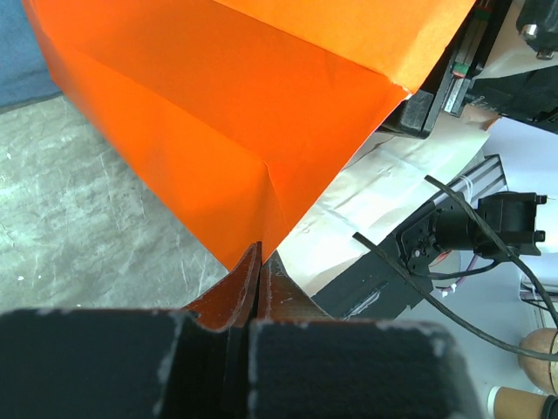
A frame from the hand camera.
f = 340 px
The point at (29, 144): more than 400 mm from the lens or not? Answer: No
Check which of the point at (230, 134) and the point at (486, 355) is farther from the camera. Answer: The point at (486, 355)
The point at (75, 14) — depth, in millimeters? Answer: Approx. 181 mm
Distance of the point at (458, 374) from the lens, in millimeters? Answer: Approx. 30 mm
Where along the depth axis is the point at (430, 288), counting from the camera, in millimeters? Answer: Approx. 530 mm
